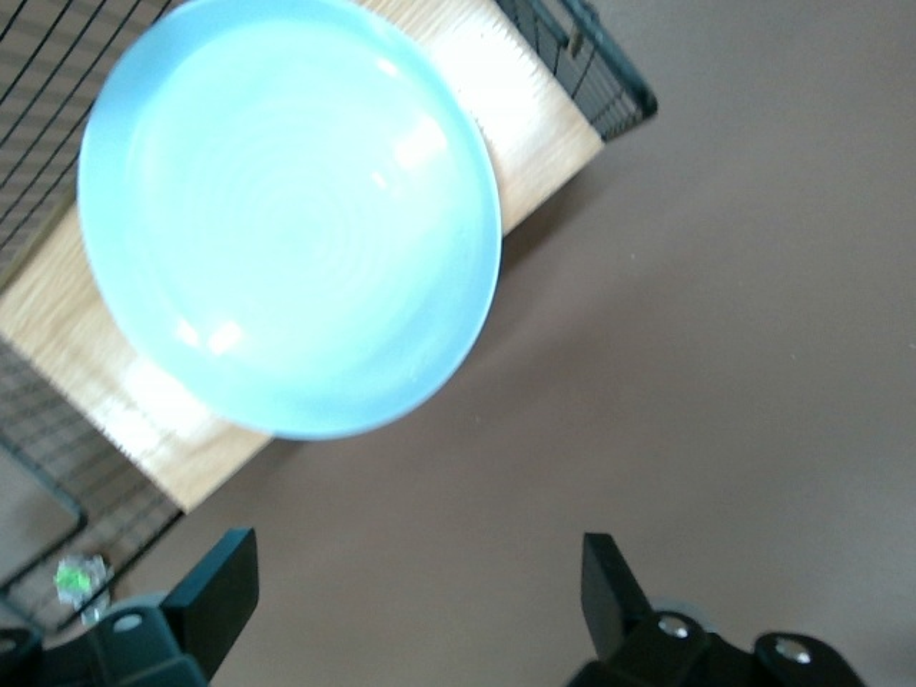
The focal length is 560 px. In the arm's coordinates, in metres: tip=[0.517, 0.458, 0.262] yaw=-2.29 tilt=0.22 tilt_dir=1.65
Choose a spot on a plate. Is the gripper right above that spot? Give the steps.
Plate: pixel (288, 215)
Spot straight below the gripper: (497, 330)
Offset right in the picture ≈ -0.083 m
Offset up in the picture ≈ 0.091 m
Picture right, in the arm's axes = (cos(yaw), sin(yaw)) = (cos(-2.29), sin(-2.29)) = (-0.659, -0.752)
Picture up, in the arm's axes = (-sin(yaw), cos(yaw)) = (0.752, -0.659)
Move = offset right * picture right + offset up * picture up = -0.083 * (-0.659, -0.752) + 0.091 * (0.752, -0.659) = (0.123, 0.002) m
Target = tip + move = (0.517, 0.458) + (0.123, 0.002) = (0.640, 0.460) m
Distance to move = sqrt(0.123^2 + 0.002^2) = 0.123 m
Lined up (within 0.02 m)? 0.123 >= 0.02, so no
